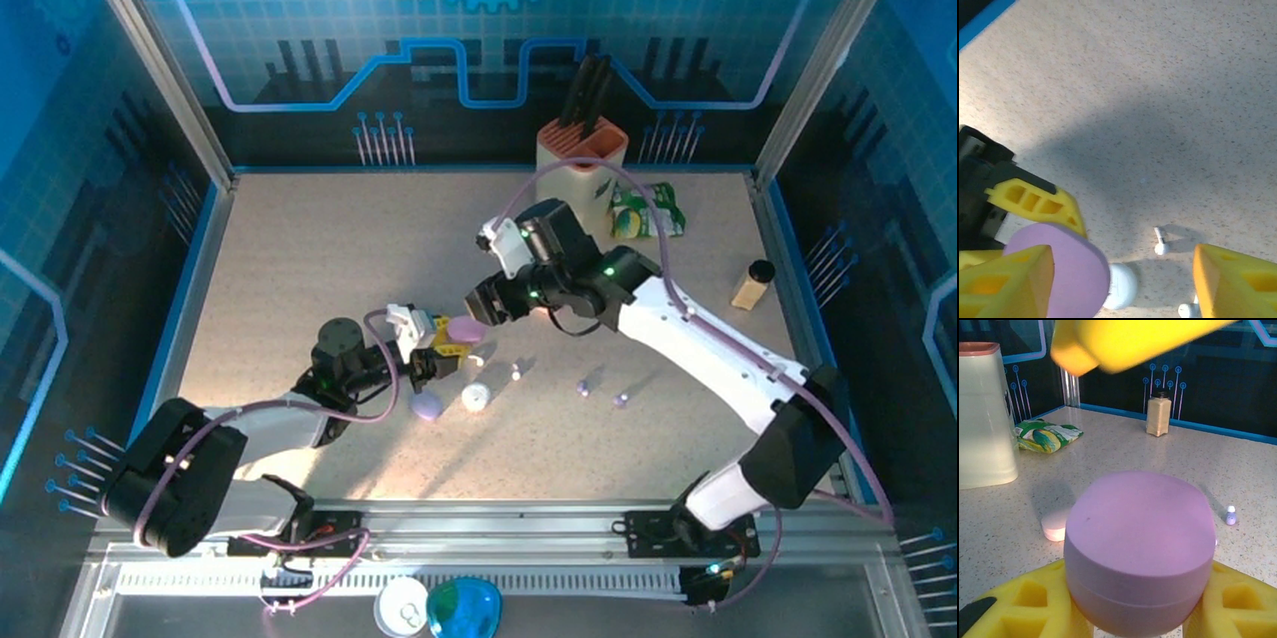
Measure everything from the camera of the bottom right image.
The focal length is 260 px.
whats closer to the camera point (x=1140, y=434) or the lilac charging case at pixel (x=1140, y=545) lilac charging case at pixel (x=1140, y=545)
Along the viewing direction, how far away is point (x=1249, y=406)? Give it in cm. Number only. 63.2
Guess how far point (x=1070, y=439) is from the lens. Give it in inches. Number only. 22.5
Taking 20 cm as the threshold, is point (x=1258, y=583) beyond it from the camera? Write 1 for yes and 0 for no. 0
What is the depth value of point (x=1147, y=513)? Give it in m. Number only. 0.065
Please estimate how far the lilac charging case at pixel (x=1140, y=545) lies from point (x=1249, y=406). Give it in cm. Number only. 69.2
